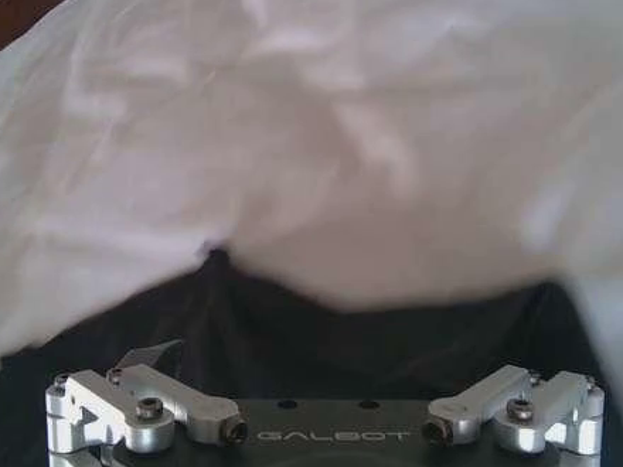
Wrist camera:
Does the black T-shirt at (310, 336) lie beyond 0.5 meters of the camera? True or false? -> false
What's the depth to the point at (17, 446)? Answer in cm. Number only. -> 29.9
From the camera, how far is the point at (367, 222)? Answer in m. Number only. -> 0.284
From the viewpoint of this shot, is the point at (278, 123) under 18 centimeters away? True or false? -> false
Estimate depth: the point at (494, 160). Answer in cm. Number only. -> 26.4
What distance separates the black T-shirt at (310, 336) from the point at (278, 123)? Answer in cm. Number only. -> 17.7
